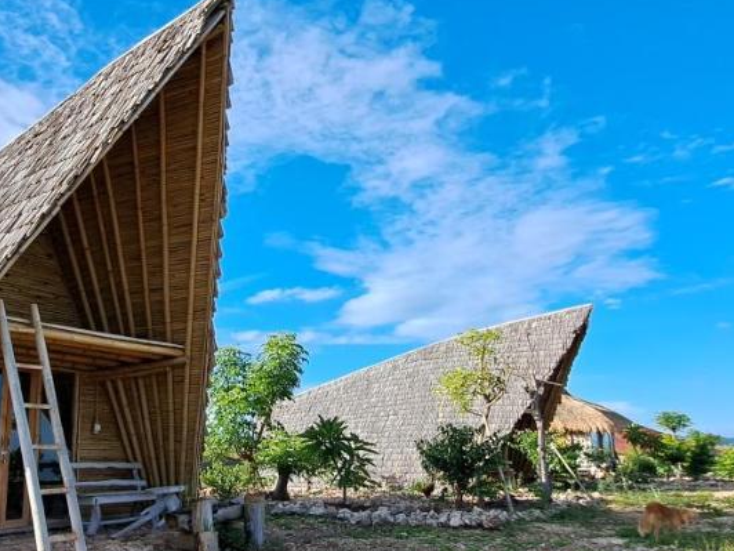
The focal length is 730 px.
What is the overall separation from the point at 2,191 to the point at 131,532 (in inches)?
171

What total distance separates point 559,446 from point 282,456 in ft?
24.1

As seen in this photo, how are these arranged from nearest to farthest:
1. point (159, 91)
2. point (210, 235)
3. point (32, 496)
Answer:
1. point (32, 496)
2. point (159, 91)
3. point (210, 235)

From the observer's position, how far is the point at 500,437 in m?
13.0

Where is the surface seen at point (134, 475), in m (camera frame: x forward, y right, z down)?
(9.55, -3.23, 2.76)

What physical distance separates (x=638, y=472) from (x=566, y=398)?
3481 mm

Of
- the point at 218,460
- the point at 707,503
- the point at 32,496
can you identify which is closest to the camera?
the point at 32,496

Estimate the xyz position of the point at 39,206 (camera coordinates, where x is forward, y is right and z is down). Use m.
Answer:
(6.13, -2.95, -0.61)

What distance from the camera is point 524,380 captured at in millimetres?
14127

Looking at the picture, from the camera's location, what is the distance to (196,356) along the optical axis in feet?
29.8

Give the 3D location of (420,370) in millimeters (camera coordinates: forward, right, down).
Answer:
(19902, 1279, 2589)

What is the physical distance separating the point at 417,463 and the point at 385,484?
0.96 meters

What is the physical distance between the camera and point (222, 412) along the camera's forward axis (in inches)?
621

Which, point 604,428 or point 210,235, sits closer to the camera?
point 210,235

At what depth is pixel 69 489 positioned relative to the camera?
616 centimetres

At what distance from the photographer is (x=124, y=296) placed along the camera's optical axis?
29.5 ft

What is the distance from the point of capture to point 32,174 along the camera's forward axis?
297 inches

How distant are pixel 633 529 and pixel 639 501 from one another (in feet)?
15.0

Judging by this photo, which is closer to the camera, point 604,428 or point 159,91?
point 159,91

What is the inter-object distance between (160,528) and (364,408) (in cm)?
1173

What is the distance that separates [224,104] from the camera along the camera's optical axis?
8031mm

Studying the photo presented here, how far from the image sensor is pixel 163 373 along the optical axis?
930cm
